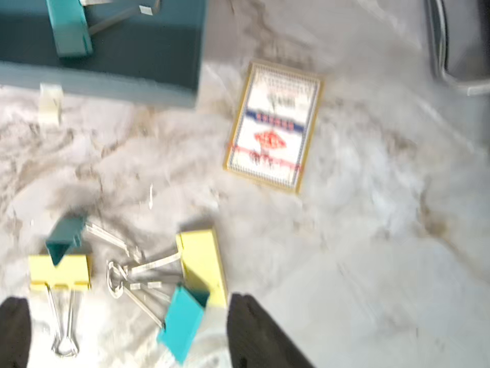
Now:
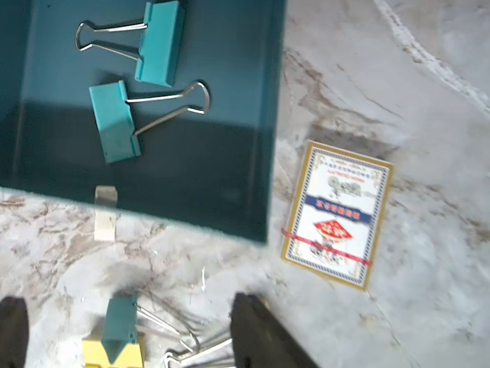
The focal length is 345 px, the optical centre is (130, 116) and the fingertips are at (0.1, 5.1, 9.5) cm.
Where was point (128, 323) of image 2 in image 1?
[73, 231]
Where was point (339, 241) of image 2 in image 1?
[275, 149]
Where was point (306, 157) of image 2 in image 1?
[247, 75]
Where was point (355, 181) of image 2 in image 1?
[290, 94]
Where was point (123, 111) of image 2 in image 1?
[77, 10]
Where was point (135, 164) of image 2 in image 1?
[86, 61]
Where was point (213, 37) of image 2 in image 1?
out of view
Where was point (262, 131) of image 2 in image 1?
[203, 28]
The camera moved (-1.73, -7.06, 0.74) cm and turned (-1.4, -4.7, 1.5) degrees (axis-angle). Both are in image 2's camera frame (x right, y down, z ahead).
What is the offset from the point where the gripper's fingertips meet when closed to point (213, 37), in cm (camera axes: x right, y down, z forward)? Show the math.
Match in image 1: out of view, so can't triangulate
Depth by eye ≈ 23.8 cm
Right of the camera ≈ 5.7 cm
Down from the camera ≈ -5.1 cm
From the fingertips = (right, down, depth) - fingertips = (5.7, -5.1, 23.8) - (0.1, 5.1, 9.5) = (5.6, -10.2, 14.3) cm
If I closed now, would that point be between the fingertips? no
